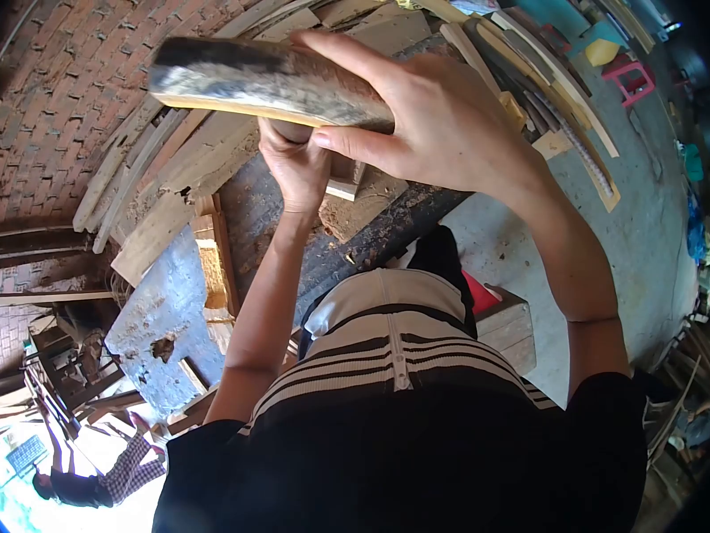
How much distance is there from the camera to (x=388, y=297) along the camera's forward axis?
0.37 m

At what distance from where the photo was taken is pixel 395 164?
14.7 cm

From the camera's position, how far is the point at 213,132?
0.78 meters

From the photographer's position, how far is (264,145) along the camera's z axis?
0.725ft

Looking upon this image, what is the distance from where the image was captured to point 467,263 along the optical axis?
1294mm

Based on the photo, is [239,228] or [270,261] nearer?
[270,261]

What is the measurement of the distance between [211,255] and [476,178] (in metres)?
0.64

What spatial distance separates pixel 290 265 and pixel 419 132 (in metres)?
0.21

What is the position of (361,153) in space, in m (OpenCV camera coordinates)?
(0.004, -0.066, 0.151)

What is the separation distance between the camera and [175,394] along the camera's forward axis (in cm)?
70.7

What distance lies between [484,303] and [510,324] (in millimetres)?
131

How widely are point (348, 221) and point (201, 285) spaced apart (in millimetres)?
452

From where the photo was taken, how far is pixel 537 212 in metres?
0.14

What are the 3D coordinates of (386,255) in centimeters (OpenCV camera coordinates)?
(7.3, -2.6, 62.3)

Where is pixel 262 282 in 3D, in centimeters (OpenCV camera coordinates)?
(-10.4, 1.7, 29.3)

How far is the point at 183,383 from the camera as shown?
70.0 cm

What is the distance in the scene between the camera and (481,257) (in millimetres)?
1270

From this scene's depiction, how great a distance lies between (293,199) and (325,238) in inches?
13.67

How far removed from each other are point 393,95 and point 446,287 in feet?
1.12
